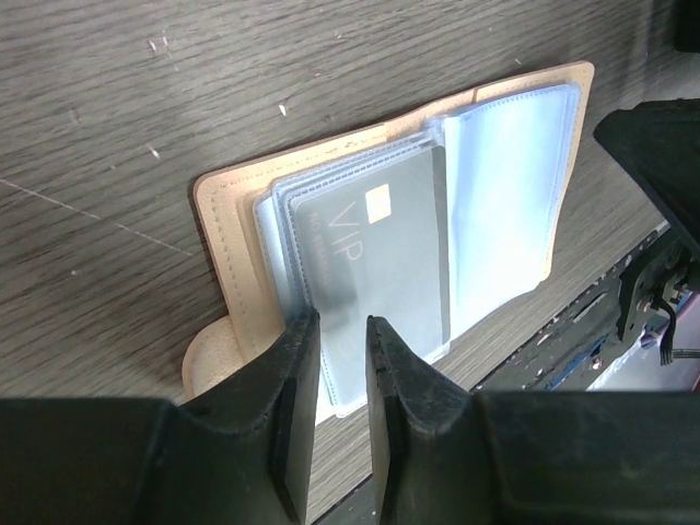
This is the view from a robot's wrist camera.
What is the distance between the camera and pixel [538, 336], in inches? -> 11.0
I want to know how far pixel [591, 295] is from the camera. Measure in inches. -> 12.1
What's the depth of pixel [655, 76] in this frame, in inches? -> 9.6
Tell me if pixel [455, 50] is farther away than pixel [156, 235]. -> Yes.
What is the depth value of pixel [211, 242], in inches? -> 4.8
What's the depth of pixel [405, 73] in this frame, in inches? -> 5.6
